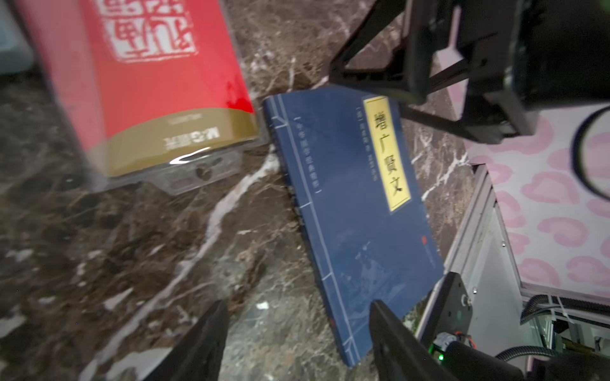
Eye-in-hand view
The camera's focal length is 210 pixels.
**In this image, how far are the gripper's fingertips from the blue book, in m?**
0.113

